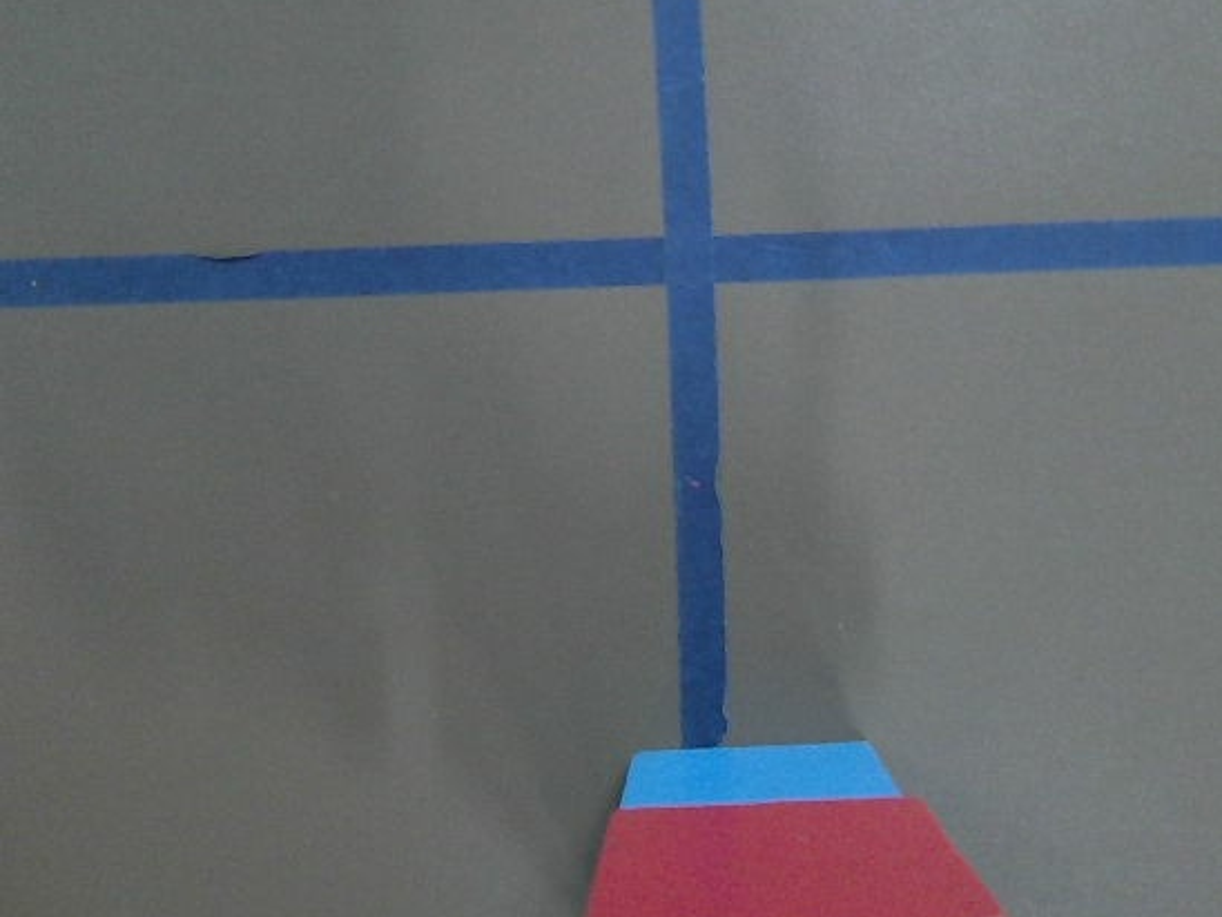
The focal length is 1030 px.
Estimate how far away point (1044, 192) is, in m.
0.218
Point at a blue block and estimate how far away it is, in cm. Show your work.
Position in the image: (757, 775)
Opposite edges: (626, 781), (887, 769)
Apparent size = √((887 − 626)² + (781 − 769)²) = 261 px
Physical size ≈ 5.0 cm
Depth = focal length × physical size ÷ apparent size = 1030 × 5.0 ÷ 261 = 19.7 cm
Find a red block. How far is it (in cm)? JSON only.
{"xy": [794, 909], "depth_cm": 13.0}
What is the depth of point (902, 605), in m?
0.219
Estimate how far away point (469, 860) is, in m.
0.218
